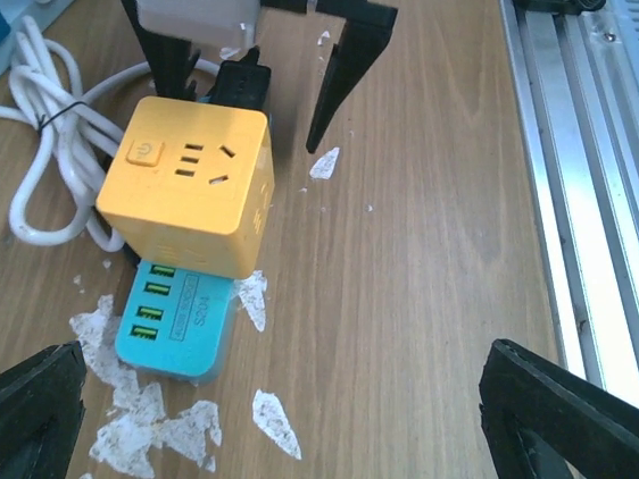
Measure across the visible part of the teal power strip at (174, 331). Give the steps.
True span: about 4.9 cm
Edges: (165, 375), (187, 272)
Apparent span = sqrt((187 - 165)^2 + (375 - 272)^2) = 105 px
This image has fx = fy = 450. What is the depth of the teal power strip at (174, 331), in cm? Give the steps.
Distance = focal length * true span / apparent span = 450 * 4.9 / 105 = 21.0 cm
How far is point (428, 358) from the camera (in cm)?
23.8
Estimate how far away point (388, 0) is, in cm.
35.7
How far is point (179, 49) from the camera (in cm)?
22.6
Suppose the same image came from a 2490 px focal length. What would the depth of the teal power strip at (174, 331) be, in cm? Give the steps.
Distance = focal length * true span / apparent span = 2490 * 4.9 / 105 = 116.2 cm
